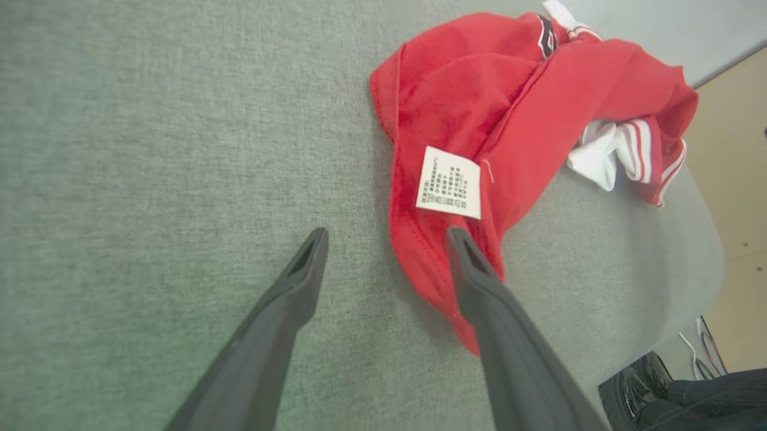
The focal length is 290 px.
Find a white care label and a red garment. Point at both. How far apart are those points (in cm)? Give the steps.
White care label: at (448, 187), depth ~ 12.4 cm
Red garment: at (491, 90), depth ~ 14.7 cm
Difference across the image ~ 6.0 cm
Depth difference = 14.7 - 12.4 = 2.3 cm
Straight-line distance = sqrt(difference across the image**2 + depth difference**2) = sqrt(6.0**2 + 2.3**2) = 6.4 cm
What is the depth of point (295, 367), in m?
0.105
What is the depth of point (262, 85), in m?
0.124
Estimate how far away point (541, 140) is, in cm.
15.8
